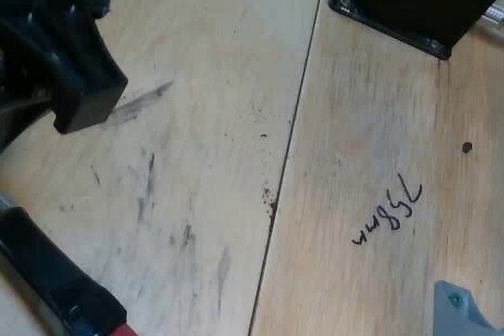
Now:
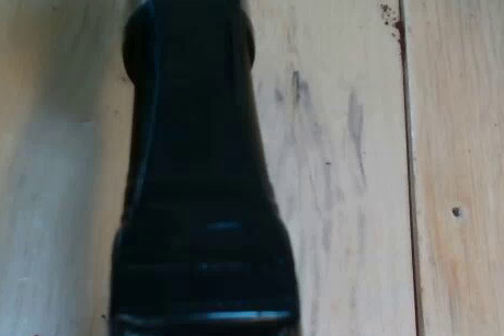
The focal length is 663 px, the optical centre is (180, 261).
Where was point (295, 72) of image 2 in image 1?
[188, 226]
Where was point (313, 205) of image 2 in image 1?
[177, 323]
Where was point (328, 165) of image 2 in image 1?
[195, 296]
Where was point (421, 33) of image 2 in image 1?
[288, 214]
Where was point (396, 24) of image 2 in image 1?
[271, 204]
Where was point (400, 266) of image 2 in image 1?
out of view
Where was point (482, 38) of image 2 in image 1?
[333, 226]
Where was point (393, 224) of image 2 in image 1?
out of view
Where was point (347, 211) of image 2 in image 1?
[200, 333]
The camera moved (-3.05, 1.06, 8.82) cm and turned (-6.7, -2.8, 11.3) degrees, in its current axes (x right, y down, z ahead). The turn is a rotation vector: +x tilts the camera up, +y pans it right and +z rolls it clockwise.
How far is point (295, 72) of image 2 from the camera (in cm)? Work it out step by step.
In image 1: (188, 226)
Lens distortion: small
With the camera's turn undone = (188, 226) rotated by (6.7, 2.8, -11.3) degrees = (206, 144)
Disparity in x = 206 − 295 = -89 px
Pixels from centre = 206 − 180 = 26 px
Depth = (focal length × move right − pixels from centre × move ahead) / disparity = (663 × (-3.05) − 26 × 8.82) / (-89) = (-2022.15 − 229.32) / (-89) = -2251.47 / (-89) = 25.3 cm
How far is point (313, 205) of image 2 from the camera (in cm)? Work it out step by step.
In image 1: (177, 323)
Lens distortion: small
With the camera's turn undone = (177, 323) rotated by (6.7, 2.8, -11.3) degrees = (214, 242)
Disparity in x = 214 − 313 = -99 px
Pixels from centre = 214 − 180 = 34 px
Depth = (focal length × move right − pixels from centre × move ahead) / disparity = (663 × (-3.05) − 34 × 8.82) / (-99) = (-2022.15 − 299.88) / (-99) = -2322.03 / (-99) = 23.5 cm
